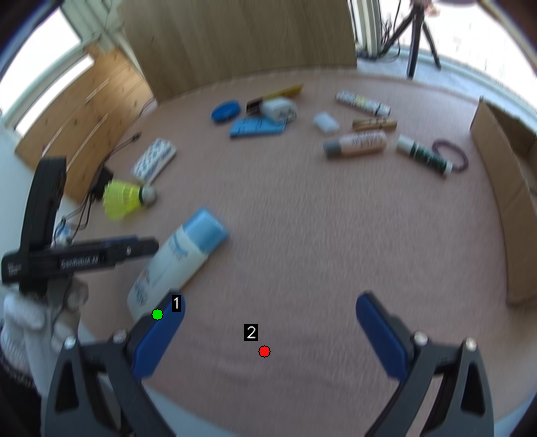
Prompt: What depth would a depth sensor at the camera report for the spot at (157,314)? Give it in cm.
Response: Approximately 7.9 centimetres

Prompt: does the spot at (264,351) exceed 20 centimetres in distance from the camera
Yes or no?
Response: No

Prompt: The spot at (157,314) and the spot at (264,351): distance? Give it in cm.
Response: Approximately 9.9 centimetres

